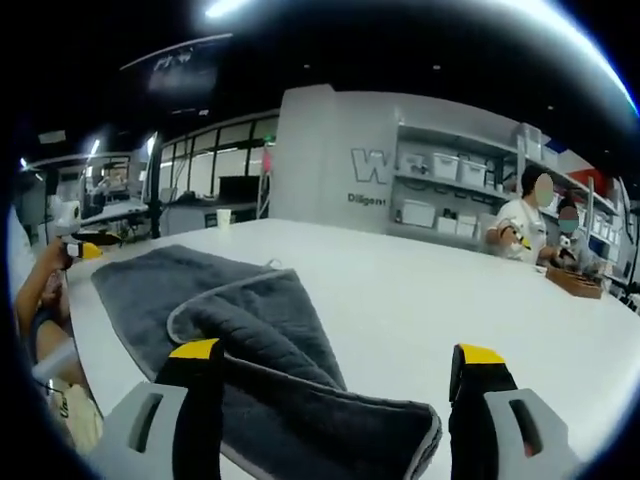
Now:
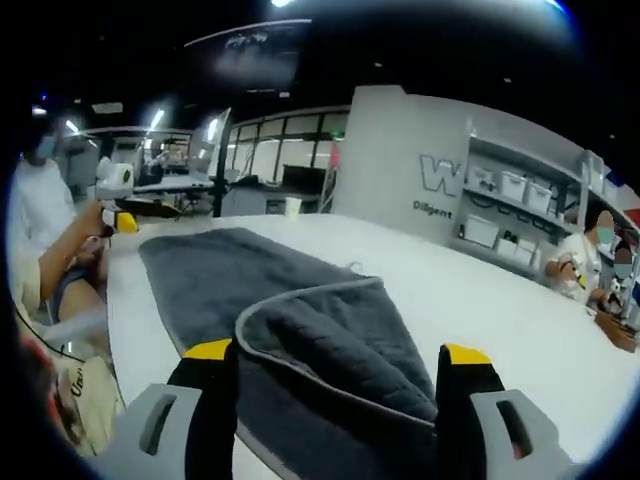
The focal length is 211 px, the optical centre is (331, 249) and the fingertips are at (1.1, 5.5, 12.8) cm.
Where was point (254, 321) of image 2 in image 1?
[181, 318]
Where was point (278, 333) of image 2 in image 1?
[201, 327]
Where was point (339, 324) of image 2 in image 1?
[251, 313]
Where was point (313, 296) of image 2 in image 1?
[228, 292]
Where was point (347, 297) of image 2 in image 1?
[260, 290]
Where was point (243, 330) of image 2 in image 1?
[173, 327]
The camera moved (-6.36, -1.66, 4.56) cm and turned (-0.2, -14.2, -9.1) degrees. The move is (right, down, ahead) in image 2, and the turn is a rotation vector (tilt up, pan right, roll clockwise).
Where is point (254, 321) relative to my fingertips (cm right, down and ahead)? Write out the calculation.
Match in image 1: (181, 318)
Lens distortion: too large to triangulate
Depth by eye ~ 20.7 cm
Right of the camera ~ -8.2 cm
Down from the camera ~ 7.7 cm
Offset = (right, down, depth) - fingertips = (-8.2, 7.7, 20.7) - (1.1, 5.5, 12.8) = (-9.3, 2.2, 7.9) cm
Would closing now pinch that exact spot? no
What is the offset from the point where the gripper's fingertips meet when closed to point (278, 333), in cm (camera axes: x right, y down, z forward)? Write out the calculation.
Match in image 1: (201, 327)
Lens distortion: too large to triangulate
Depth by eye ~ 19.6 cm
Right of the camera ~ -5.3 cm
Down from the camera ~ 8.5 cm
Offset = (right, down, depth) - fingertips = (-5.3, 8.5, 19.6) - (1.1, 5.5, 12.8) = (-6.4, 3.0, 6.8) cm
Would closing now pinch that exact spot? no
